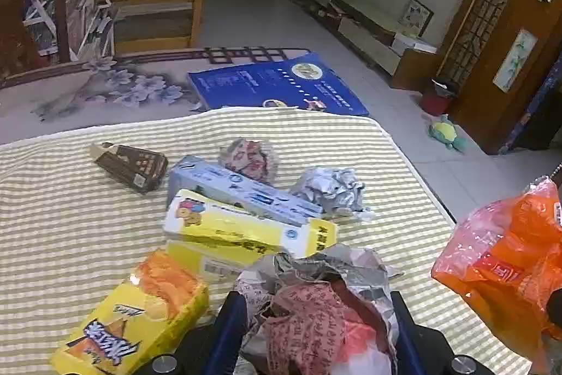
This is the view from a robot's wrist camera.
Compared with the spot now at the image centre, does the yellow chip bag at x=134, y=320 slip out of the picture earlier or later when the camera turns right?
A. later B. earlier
B
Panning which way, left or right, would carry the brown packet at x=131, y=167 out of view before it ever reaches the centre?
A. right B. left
A
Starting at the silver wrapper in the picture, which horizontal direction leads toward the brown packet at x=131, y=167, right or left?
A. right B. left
B
